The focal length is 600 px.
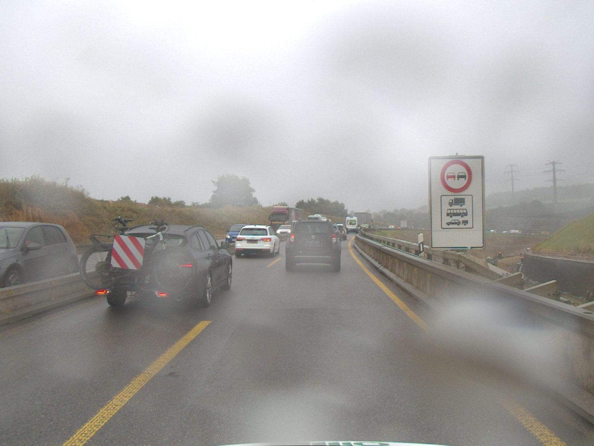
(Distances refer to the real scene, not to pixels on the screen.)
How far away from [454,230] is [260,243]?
14051 mm

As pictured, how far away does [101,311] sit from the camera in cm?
895

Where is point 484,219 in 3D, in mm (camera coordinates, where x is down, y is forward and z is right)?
(-69, 13329, 4204)

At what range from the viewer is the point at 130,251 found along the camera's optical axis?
29.8ft

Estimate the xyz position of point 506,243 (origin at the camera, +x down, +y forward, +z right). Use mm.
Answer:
(443, 13210, 4651)

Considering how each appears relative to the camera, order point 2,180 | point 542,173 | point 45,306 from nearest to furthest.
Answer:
point 45,306 < point 542,173 < point 2,180

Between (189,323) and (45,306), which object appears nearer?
(45,306)

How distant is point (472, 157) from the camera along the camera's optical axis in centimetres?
1338

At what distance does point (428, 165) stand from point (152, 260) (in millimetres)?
6812

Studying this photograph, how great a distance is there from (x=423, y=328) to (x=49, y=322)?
7.93 m

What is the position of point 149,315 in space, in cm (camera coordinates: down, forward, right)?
(132, 905, -221)

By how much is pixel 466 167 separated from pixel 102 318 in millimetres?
8432

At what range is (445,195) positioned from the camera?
13415 mm

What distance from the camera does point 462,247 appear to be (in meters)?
13.4

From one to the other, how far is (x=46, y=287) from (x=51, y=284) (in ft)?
0.24

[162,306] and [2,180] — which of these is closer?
[162,306]

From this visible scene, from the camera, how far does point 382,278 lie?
13608 mm

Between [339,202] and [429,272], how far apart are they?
8.30 feet

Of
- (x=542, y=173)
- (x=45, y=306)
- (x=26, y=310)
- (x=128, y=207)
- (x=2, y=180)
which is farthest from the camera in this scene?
(x=128, y=207)

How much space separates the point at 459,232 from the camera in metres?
13.3

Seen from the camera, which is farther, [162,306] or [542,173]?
[542,173]

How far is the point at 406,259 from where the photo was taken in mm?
13579

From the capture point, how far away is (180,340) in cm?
896
